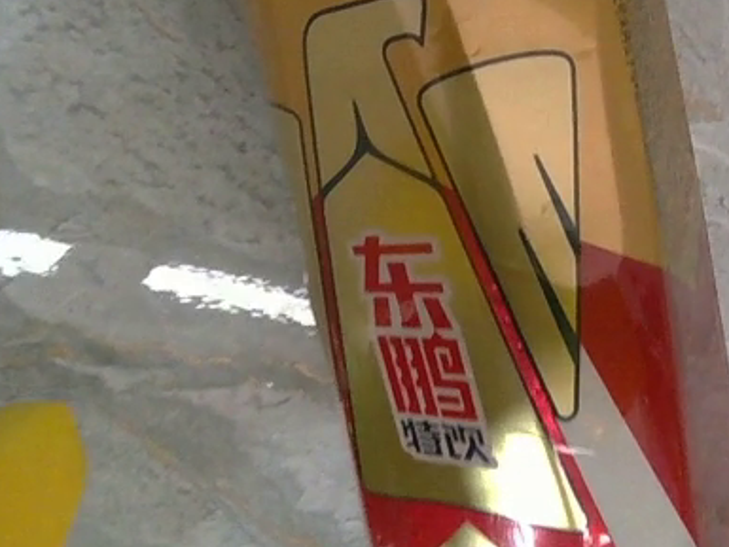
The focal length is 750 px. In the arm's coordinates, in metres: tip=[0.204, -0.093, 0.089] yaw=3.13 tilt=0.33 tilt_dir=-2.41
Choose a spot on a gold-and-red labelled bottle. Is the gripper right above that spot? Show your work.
Gold-and-red labelled bottle: at (487, 262)
Going straight down, the gripper lands at: (424, 388)
Offset right in the image: about 0.008 m
Offset up in the image: about 0.020 m
Image right, in the arm's axes = (cos(yaw), sin(yaw)) = (cos(3.13), sin(3.13)) = (-1.000, 0.012)
Image up, in the arm's axes = (-sin(yaw), cos(yaw)) = (-0.012, -1.000)
Move = offset right * image right + offset up * image up = 0.008 * (-1.000, 0.012) + 0.020 * (-0.012, -1.000) = (-0.008, -0.020) m
Goal = tip + move = (0.204, -0.093) + (-0.008, -0.020) = (0.196, -0.113) m
Distance to move = sqrt((-0.008)^2 + (-0.020)^2) = 0.022 m
Lined up (within 0.02 m)? 0.022 >= 0.02, so no
